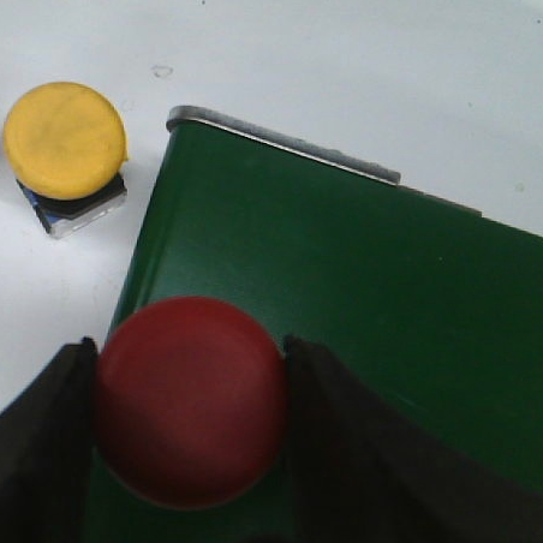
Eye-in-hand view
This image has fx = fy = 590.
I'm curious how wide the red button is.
~3.8 centimetres
